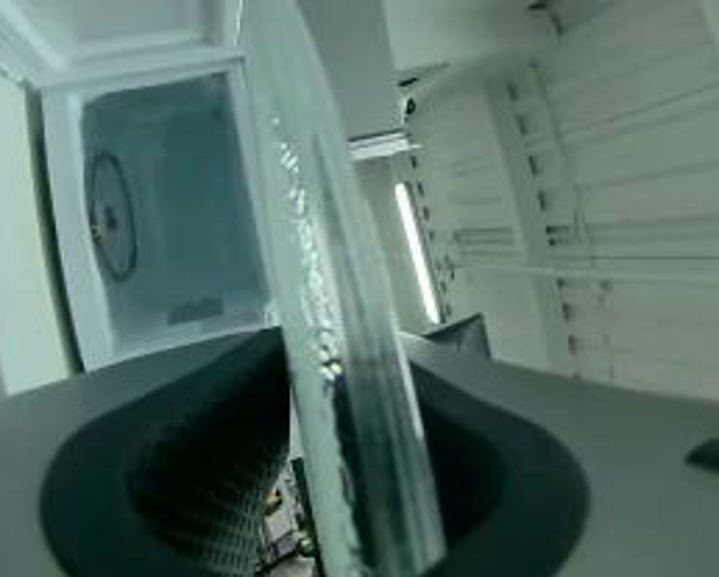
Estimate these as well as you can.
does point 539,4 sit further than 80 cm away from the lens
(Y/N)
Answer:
Y
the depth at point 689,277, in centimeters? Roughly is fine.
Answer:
195 cm
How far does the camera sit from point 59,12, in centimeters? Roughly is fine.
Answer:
22 cm
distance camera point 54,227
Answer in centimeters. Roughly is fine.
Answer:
38 cm
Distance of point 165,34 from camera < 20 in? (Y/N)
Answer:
Y
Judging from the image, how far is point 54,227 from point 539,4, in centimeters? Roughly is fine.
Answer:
262 cm
